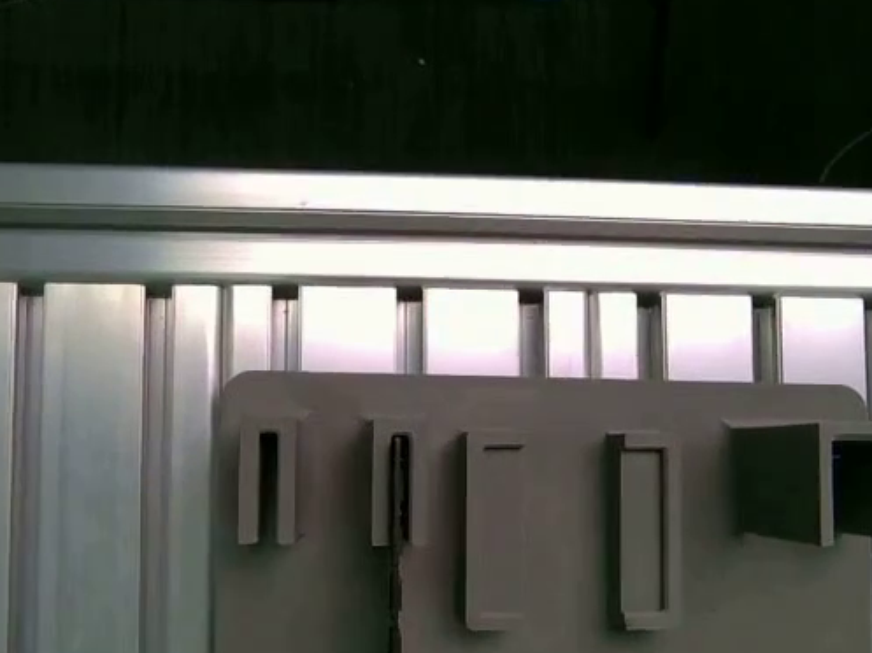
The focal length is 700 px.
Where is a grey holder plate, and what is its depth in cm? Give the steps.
Pixel: (613, 627)
Opposite edges: (215, 585), (869, 601)
Apparent size = sqrt((869 - 215)**2 + (601 - 585)**2) = 654 px
Real size ~ 20.8 cm
Depth = focal length * real size / apparent size = 700 * 20.8 / 654 = 22.3 cm
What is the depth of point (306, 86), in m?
1.03
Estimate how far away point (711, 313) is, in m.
0.23
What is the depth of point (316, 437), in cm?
21.2
